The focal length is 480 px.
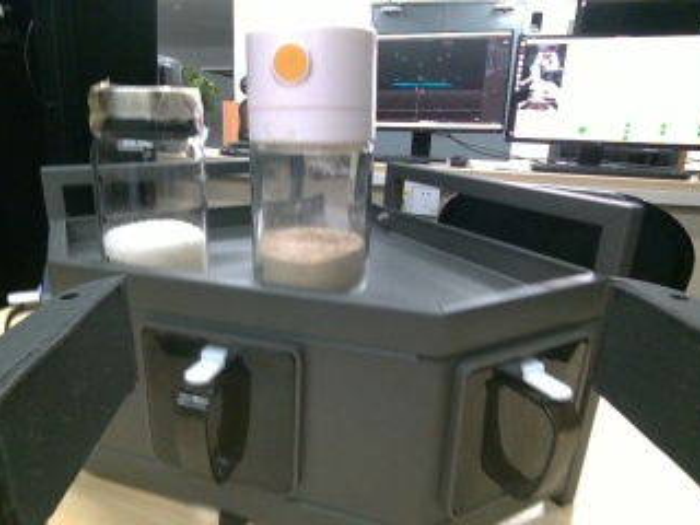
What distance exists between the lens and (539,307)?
0.20 m

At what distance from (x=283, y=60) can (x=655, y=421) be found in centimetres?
18.8

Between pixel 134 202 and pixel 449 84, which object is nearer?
pixel 134 202

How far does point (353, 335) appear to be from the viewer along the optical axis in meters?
0.18

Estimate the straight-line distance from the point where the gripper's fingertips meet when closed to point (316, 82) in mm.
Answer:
129

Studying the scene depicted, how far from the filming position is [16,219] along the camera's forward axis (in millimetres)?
1431

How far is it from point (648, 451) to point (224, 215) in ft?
1.16

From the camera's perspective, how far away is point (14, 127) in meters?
1.40

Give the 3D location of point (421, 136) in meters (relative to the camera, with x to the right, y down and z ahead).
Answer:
(0.282, -0.505, 1.935)

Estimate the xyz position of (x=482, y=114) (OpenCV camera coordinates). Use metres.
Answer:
(0.492, -0.554, 1.817)

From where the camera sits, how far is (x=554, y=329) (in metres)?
0.21

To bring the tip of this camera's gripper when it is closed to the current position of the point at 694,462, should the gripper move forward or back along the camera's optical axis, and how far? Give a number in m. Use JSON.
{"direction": "back", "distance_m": 0.034}

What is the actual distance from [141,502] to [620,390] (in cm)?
25.8

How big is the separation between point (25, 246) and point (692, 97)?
2.17 meters

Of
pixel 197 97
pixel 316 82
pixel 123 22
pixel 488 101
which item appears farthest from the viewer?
pixel 488 101

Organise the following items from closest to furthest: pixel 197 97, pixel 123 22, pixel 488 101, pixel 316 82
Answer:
pixel 316 82 → pixel 197 97 → pixel 123 22 → pixel 488 101

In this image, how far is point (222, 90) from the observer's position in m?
3.68

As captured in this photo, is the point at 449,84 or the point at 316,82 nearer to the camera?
the point at 316,82

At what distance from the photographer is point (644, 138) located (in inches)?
64.50

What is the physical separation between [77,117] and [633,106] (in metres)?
1.80

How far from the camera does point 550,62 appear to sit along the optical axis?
1678 millimetres

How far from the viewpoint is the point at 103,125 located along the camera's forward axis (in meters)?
0.24

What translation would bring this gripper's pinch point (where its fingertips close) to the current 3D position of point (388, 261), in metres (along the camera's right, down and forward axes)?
(0.027, -0.007, 0.250)

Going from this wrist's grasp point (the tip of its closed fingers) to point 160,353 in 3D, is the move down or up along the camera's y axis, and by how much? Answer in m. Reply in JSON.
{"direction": "down", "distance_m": 0.035}

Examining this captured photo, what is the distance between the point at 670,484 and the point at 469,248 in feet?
0.62

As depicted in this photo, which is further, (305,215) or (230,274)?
(230,274)

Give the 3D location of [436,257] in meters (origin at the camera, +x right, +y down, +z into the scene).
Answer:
(0.068, -0.004, 0.387)
